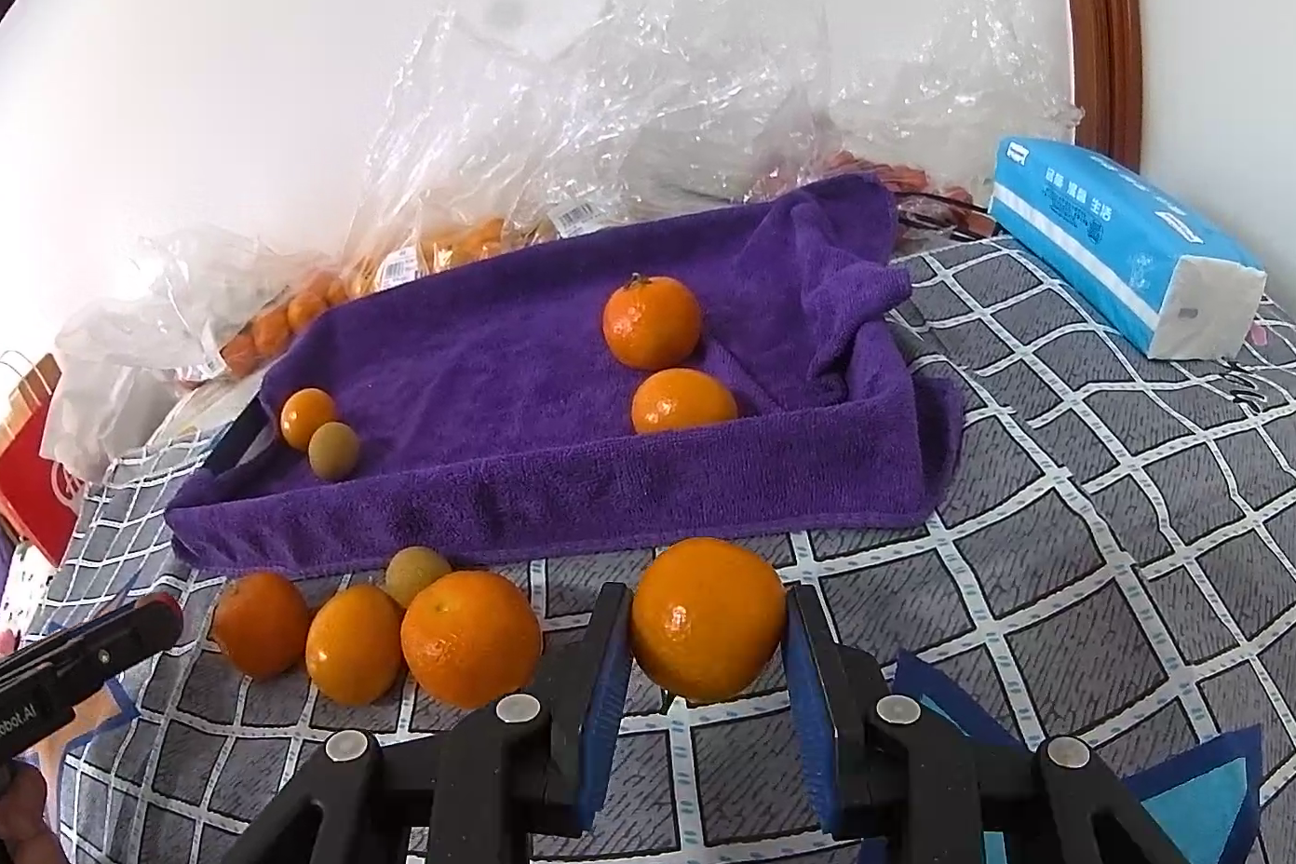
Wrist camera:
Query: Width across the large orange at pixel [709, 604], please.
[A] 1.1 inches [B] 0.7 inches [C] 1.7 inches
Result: A
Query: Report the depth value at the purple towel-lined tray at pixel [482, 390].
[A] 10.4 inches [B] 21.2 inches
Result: A
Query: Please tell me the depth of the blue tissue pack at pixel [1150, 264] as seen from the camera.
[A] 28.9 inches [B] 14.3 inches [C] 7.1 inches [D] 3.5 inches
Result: C
